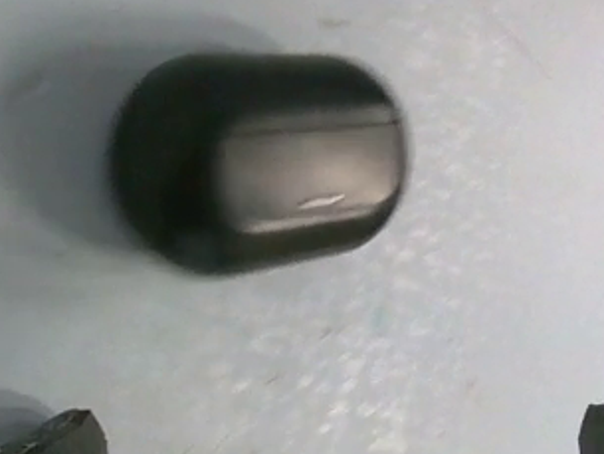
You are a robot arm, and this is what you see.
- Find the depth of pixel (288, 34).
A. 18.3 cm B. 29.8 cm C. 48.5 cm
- A.
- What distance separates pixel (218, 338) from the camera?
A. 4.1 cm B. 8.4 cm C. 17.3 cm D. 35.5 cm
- C.
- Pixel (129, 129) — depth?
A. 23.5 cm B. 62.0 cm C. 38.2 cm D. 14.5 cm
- D.
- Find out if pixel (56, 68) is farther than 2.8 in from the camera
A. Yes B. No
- A.
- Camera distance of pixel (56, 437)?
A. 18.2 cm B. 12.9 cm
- B.
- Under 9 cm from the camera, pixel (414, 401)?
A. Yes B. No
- B.
